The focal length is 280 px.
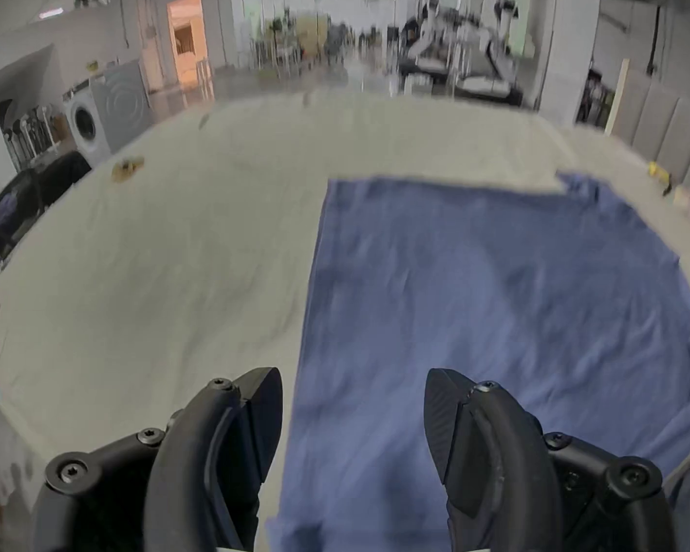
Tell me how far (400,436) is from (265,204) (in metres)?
0.35

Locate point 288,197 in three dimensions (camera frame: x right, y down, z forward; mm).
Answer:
(-87, -117, 401)

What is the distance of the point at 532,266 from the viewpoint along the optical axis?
297 mm

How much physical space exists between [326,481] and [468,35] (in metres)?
3.44

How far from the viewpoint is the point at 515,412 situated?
0.215 feet

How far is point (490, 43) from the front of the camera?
174.3cm

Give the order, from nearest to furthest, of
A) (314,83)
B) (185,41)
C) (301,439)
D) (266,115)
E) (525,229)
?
(301,439)
(525,229)
(266,115)
(314,83)
(185,41)

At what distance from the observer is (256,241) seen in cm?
33.9

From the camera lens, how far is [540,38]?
1.94m

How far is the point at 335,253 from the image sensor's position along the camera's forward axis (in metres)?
0.32

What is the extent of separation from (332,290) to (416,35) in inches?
177.96

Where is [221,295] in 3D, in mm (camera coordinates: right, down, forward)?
(-135, 23, 284)

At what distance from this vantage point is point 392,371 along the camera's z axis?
0.736 feet

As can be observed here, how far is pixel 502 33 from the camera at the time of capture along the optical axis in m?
1.58

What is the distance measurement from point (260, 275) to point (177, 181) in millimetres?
342

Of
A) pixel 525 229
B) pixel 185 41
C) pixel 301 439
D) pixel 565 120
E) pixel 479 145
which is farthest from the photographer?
pixel 185 41

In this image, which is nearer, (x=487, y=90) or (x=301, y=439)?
(x=301, y=439)

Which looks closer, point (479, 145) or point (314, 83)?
point (479, 145)

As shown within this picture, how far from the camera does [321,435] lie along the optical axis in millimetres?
193

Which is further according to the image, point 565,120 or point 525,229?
point 565,120

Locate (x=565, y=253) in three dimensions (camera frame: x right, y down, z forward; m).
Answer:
(0.316, -0.025, 0.314)

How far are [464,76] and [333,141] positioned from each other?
2.82 meters

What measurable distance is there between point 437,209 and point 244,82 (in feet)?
17.43
